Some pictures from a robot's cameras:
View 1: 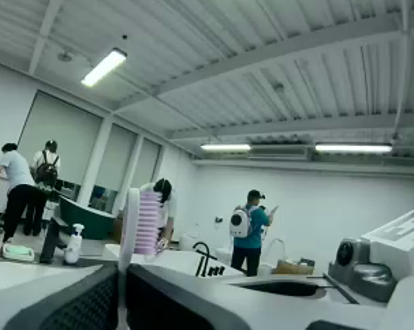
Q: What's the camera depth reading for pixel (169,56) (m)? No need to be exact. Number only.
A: 2.5
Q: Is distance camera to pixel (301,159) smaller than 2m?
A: Nope.
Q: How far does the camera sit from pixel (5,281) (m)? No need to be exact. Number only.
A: 0.3
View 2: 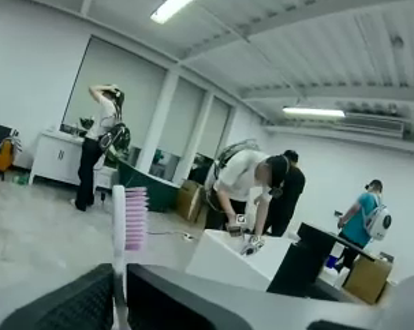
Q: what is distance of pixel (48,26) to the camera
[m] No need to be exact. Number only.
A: 2.1
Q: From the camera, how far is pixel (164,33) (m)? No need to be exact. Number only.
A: 3.0
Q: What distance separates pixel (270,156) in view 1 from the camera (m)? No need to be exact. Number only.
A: 4.7
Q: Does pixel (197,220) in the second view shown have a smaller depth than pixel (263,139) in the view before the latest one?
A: Yep.
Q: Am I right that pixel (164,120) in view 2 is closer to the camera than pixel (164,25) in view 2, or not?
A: Nope.
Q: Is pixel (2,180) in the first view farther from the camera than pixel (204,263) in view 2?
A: Yep.
